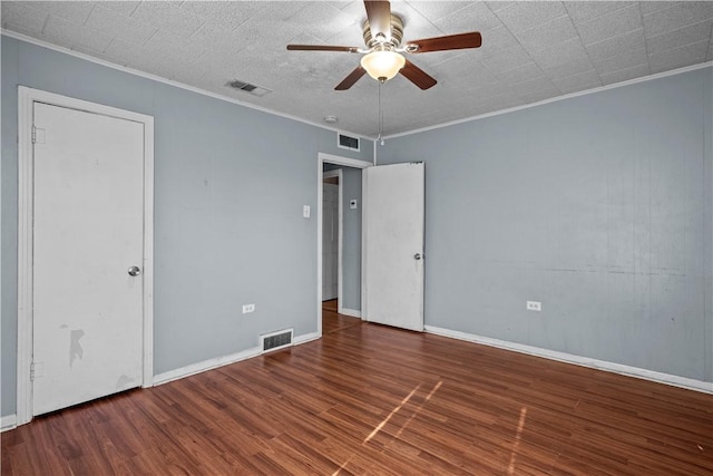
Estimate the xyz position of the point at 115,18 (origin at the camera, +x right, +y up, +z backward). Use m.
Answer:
(-1.50, 1.37, -2.27)

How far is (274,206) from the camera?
4.02 m

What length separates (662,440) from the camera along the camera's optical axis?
2287 millimetres

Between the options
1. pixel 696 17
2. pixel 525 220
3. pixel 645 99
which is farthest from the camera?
pixel 525 220

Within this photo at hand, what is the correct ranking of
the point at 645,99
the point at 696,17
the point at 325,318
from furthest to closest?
the point at 325,318 → the point at 645,99 → the point at 696,17

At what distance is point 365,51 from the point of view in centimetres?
210

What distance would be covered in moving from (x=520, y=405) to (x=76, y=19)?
13.2ft

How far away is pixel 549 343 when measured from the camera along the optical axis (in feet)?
12.3

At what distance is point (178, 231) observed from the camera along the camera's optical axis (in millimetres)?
3254

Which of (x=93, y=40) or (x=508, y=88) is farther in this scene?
(x=508, y=88)

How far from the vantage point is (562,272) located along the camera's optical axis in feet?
12.1

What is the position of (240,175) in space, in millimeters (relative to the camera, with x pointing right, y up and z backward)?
(-1184, 635, -3695)

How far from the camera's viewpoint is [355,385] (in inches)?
122

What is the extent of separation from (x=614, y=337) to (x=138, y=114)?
464cm

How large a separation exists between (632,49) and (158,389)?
178 inches

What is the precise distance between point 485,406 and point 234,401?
1.91 meters

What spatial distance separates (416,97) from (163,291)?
297 centimetres

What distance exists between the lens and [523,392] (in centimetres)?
296

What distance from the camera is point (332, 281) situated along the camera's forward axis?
6969 mm

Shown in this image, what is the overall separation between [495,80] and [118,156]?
3.23 m

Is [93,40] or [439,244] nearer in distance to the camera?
[93,40]

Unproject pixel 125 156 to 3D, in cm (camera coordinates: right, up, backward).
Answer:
(-185, 65, -291)

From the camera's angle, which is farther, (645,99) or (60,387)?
(645,99)
